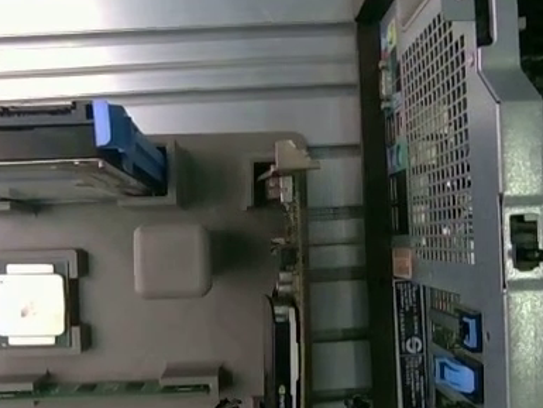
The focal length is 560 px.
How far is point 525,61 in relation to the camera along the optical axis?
13.81 inches

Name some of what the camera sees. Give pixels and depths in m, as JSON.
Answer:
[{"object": "gpu", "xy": [282, 357], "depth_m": 0.273}]

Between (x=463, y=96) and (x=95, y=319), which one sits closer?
(x=463, y=96)

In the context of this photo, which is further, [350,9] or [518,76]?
[350,9]

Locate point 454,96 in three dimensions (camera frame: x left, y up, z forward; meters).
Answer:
(-0.077, 0.044, 0.238)

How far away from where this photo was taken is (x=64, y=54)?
363mm

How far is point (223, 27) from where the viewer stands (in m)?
0.366

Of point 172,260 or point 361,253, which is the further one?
point 361,253

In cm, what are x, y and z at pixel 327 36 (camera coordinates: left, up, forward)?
(-3.6, 10.7, 36.8)

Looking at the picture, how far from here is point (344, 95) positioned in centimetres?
36.6

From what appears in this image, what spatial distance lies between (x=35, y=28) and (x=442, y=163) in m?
0.269

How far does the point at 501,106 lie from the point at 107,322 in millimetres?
262

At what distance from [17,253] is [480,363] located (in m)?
0.272

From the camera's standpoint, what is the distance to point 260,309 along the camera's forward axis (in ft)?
1.154

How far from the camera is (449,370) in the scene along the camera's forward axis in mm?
231

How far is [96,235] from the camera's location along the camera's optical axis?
35.1 centimetres

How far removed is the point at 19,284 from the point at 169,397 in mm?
114

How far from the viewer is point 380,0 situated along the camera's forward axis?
0.325 m
